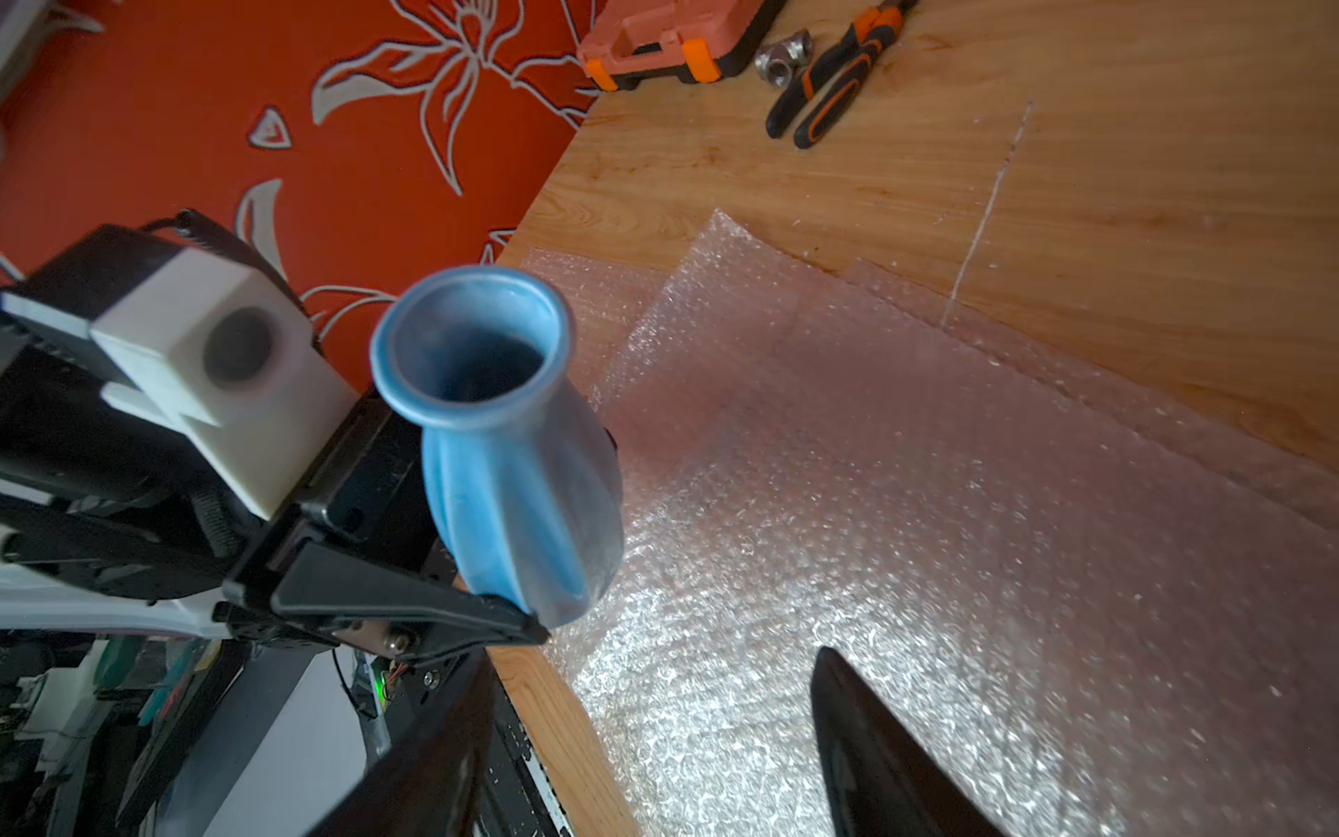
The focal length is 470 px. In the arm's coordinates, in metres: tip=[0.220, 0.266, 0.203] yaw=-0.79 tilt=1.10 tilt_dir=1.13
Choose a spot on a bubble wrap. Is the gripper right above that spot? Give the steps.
Bubble wrap: pixel (1076, 602)
Where the gripper would land: (870, 695)
Error right in the picture ≈ 0.092 m
Error up in the picture ≈ 0.033 m
Picture right, in the arm's axes = (cos(yaw), sin(yaw)) = (cos(-0.79), sin(-0.79)) = (0.704, -0.710)
Picture up, in the arm's axes = (-sin(yaw), cos(yaw)) = (0.710, 0.704)
Move = error right × picture right + error up × picture up = 0.092 × (0.704, -0.710) + 0.033 × (0.710, 0.704) = (0.088, -0.042) m
Goal = tip + move = (0.220, 0.266) + (0.088, -0.042) = (0.308, 0.224) m
Distance to move = √(0.088² + (-0.042)²) = 0.098 m
Lined up (within 0.02 m)? 0.098 ≥ 0.02, so no
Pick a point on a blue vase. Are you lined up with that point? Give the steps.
Blue vase: pixel (476, 338)
Where the gripper would land: (870, 695)
Error right in the picture ≈ -0.024 m
Error up in the picture ≈ 0.064 m
Picture right, in the arm's axes = (cos(yaw), sin(yaw)) = (cos(-0.79), sin(-0.79)) = (0.704, -0.710)
Picture up, in the arm's axes = (-sin(yaw), cos(yaw)) = (0.710, 0.704)
Move = error right × picture right + error up × picture up = -0.024 × (0.704, -0.710) + 0.064 × (0.710, 0.704) = (0.029, 0.062) m
Goal = tip + move = (0.220, 0.266) + (0.029, 0.062) = (0.249, 0.328) m
Distance to move = √(0.029² + 0.062²) = 0.068 m
Lined up (within 0.02 m)? 0.068 ≥ 0.02, so no
